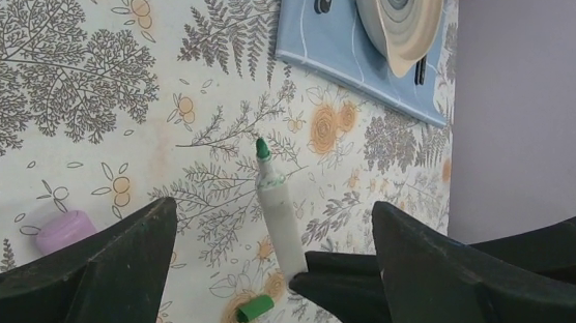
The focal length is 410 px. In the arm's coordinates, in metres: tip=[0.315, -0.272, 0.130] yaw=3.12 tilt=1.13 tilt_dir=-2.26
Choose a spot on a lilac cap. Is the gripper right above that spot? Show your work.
Lilac cap: pixel (72, 226)
Where the gripper would land: (113, 182)
Offset right in the image ≈ -0.030 m
Offset up in the image ≈ -0.016 m
Image right, in the arm's axes = (cos(yaw), sin(yaw)) = (cos(3.12), sin(3.12)) = (-1.000, 0.022)
Image up, in the arm's axes = (-sin(yaw), cos(yaw)) = (-0.022, -1.000)
Move = offset right × image right + offset up × image up = -0.030 × (-1.000, 0.022) + (-0.016) × (-0.022, -1.000) = (0.030, 0.015) m
Goal = tip + move = (0.315, -0.272) + (0.030, 0.015) = (0.345, -0.257) m
Length of the move = √(0.030² + 0.015²) = 0.034 m
Lined up (within 0.02 m)? 0.034 ≥ 0.02, so no
